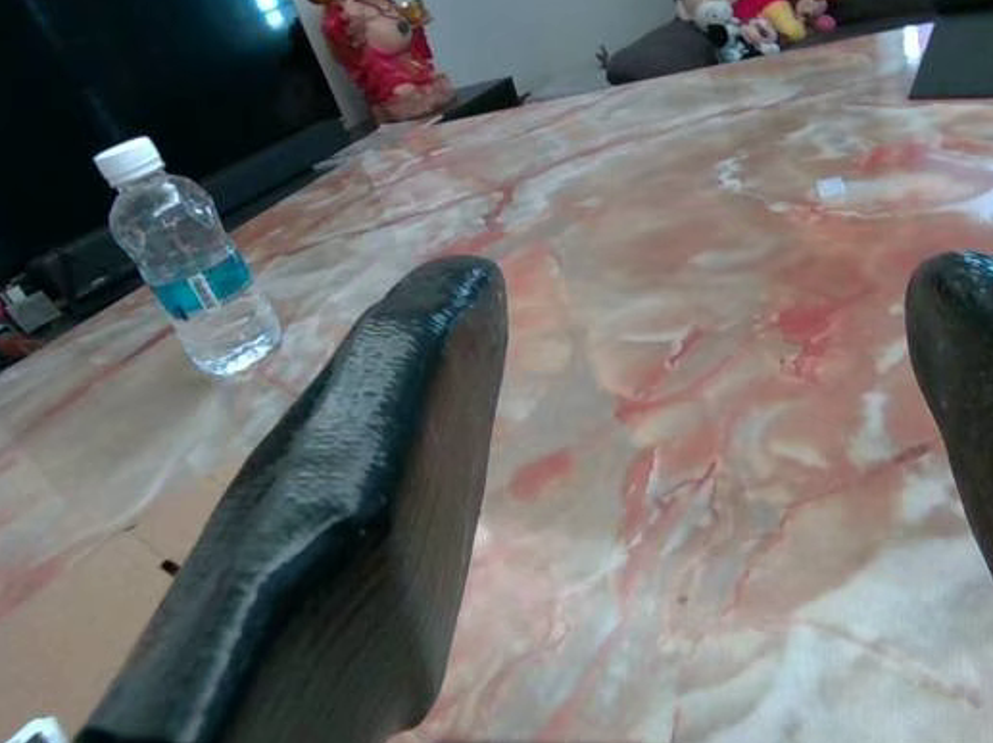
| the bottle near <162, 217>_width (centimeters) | 4.9 |
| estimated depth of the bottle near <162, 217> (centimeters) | 42.3 |
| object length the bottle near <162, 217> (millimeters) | 137 |
